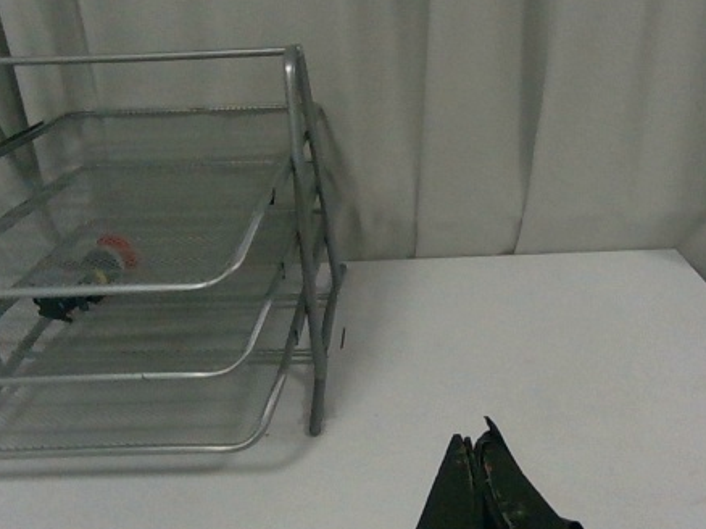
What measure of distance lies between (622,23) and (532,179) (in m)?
0.168

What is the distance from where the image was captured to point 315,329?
51.8 centimetres

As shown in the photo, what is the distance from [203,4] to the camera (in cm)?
59.7

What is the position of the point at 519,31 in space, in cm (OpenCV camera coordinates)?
(15.6, -21.7, 60.2)

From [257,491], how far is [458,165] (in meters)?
0.388

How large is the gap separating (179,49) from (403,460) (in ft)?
1.408

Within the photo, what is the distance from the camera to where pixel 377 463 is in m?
0.457

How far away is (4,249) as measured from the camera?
0.540 metres

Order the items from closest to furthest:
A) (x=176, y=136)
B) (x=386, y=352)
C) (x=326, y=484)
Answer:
(x=326, y=484)
(x=386, y=352)
(x=176, y=136)

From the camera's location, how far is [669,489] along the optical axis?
417 mm

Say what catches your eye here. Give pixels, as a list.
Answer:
- button (87, 276)

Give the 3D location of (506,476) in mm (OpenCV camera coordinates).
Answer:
(21, 28, 83)

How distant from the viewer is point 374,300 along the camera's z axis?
2.151 ft

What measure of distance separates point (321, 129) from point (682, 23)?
1.170ft

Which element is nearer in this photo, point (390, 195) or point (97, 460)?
point (97, 460)

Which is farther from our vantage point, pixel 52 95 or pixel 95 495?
pixel 52 95

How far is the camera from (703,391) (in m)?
0.502

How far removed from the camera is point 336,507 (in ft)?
1.397
